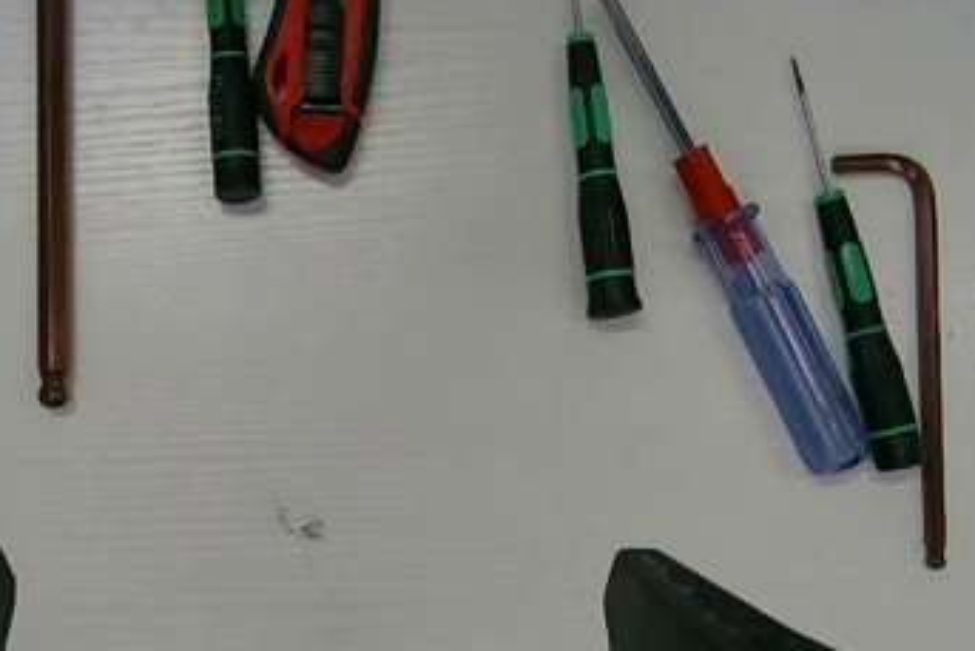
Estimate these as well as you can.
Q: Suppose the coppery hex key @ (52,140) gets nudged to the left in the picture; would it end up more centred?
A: no
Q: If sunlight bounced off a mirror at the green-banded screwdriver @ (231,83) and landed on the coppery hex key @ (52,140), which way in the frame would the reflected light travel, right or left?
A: left
